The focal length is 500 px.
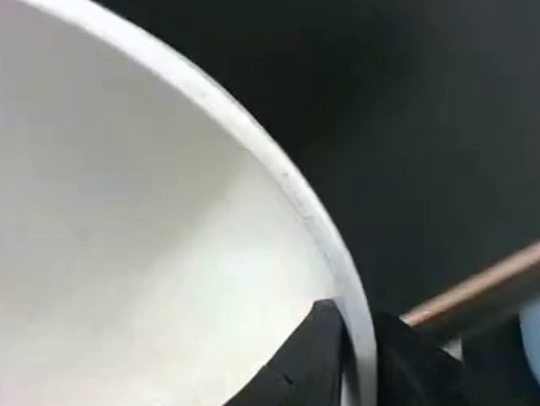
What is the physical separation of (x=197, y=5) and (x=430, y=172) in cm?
8.0

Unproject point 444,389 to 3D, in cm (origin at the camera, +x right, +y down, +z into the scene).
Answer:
(2.3, 2.5, 6.4)

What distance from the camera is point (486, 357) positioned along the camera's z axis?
535mm

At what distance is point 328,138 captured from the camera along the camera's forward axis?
0.472 ft

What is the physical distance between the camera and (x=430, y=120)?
0.142 metres

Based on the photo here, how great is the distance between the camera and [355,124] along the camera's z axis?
0.142m

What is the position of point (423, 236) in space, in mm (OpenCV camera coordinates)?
(50, 11, 161)

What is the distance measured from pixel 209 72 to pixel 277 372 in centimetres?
8.8

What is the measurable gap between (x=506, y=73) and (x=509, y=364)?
0.499 m

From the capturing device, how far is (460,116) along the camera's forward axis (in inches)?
5.58

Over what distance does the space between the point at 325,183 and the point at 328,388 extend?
0.091 metres

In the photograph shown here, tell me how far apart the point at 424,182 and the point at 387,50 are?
0.138 feet

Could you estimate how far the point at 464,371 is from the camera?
6.9 cm

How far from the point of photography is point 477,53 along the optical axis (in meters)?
0.133

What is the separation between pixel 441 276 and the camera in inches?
6.65

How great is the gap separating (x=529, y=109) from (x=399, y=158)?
0.040 m

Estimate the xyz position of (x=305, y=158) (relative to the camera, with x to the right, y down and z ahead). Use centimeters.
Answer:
(1.1, -1.3, 14.7)

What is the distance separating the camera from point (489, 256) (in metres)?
0.166

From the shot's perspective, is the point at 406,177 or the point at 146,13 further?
the point at 406,177
